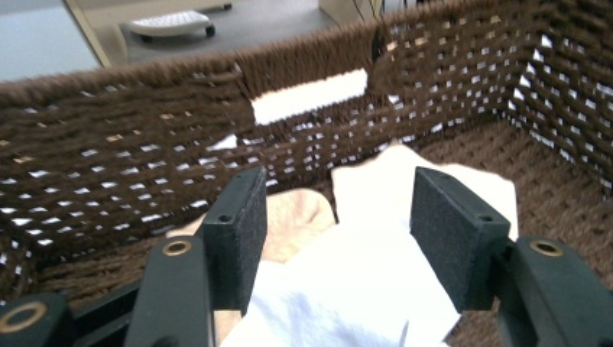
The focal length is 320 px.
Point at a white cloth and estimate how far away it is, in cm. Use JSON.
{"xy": [354, 294], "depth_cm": 13.9}
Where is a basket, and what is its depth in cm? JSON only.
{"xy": [487, 91], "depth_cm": 25.3}
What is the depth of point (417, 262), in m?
0.18
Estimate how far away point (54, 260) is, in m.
0.20
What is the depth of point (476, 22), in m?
0.20
